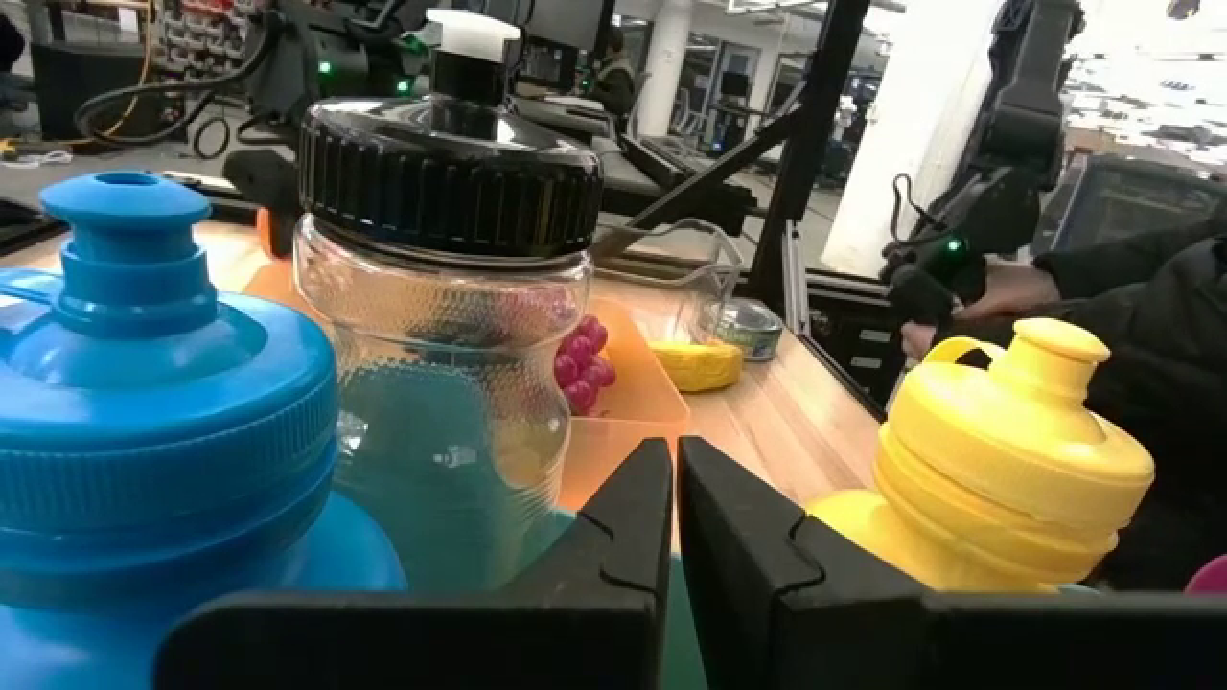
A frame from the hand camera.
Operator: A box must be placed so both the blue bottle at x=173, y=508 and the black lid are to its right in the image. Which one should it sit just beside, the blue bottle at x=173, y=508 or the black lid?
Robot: The blue bottle
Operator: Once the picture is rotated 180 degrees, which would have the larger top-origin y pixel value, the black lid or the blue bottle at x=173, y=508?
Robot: The black lid
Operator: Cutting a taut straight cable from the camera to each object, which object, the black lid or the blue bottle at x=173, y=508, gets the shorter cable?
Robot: The blue bottle
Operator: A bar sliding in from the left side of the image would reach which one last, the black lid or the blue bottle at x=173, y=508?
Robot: The black lid
